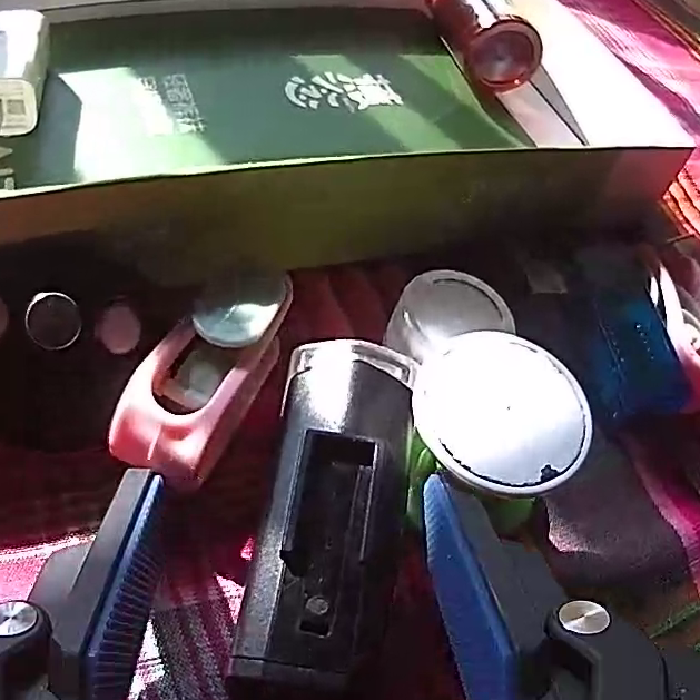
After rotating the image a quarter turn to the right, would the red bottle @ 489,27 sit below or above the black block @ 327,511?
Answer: Below
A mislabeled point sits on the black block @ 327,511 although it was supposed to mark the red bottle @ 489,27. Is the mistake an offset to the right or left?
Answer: Left
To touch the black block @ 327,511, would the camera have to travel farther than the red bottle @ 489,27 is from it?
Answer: No
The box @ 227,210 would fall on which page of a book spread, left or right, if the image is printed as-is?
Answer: Left
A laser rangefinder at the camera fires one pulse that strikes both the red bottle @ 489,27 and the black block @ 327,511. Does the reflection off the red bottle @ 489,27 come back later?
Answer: Yes
